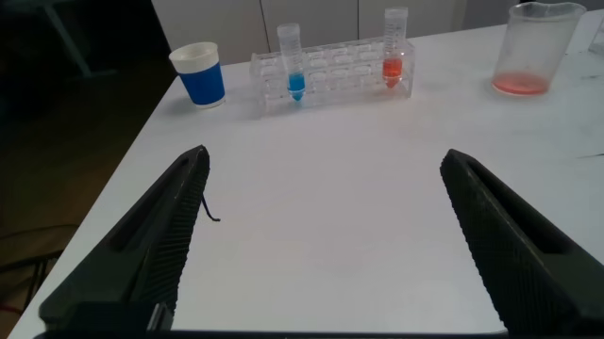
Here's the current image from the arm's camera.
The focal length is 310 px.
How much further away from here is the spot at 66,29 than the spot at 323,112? 218.6 cm behind.
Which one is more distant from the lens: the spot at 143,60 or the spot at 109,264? The spot at 143,60 is further.
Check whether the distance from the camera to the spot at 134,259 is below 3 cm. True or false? False.
